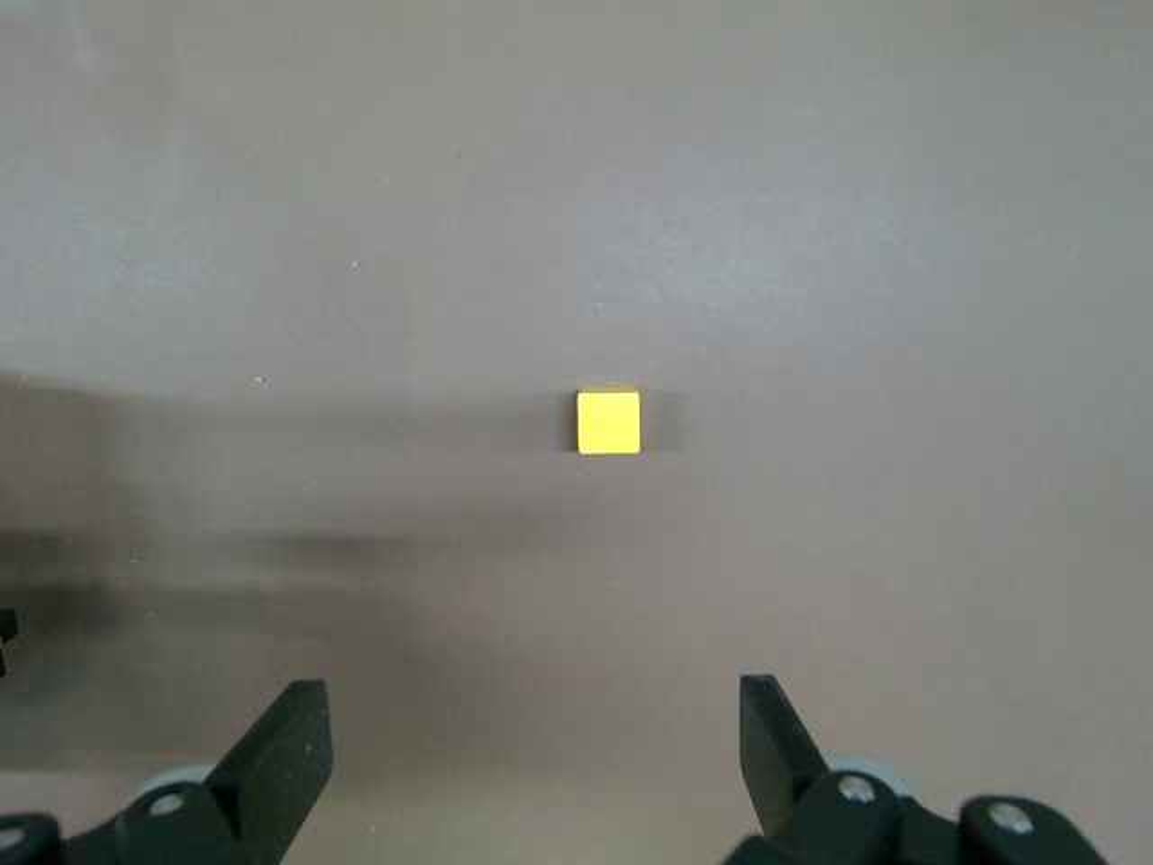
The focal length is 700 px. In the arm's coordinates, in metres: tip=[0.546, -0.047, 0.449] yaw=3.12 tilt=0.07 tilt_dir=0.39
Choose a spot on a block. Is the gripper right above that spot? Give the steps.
Block: pixel (606, 409)
Where the gripper would land: (595, 436)
Error right in the picture ≈ 0.009 m
Error up in the picture ≈ 0.021 m
Picture right, in the arm's axes = (cos(yaw), sin(yaw)) = (cos(3.12), sin(3.12)) = (-1.000, 0.022)
Picture up, in the arm's axes = (-sin(yaw), cos(yaw)) = (-0.022, -1.000)
Move = error right · picture right + error up · picture up = 0.009 · (-1.000, 0.022) + 0.021 · (-0.022, -1.000) = (-0.009, -0.021) m
Target = tip + move = (0.546, -0.047) + (-0.009, -0.021) = (0.537, -0.068) m
Length of the move = √((-0.009)² + (-0.021)²) = 0.023 m
Lined up (within 0.02 m)? 0.023 ≥ 0.02, so no
